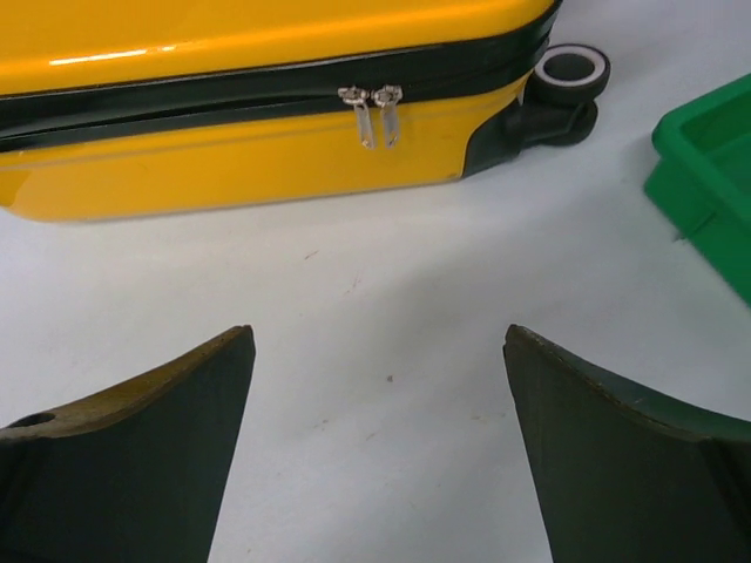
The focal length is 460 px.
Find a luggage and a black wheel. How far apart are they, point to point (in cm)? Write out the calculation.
Luggage: pixel (166, 106), depth ≈ 25.1 cm
Black wheel: pixel (588, 112), depth ≈ 34.0 cm
Offset across the image ≈ 27.3 cm
Depth offset = 34.0 - 25.1 = 8.9 cm
Straight-line distance = √(offset across the image² + depth offset²) = √(27.3² + 8.9²) = 28.7 cm
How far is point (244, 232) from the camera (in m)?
0.356
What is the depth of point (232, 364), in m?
0.131
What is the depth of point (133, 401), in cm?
8.7
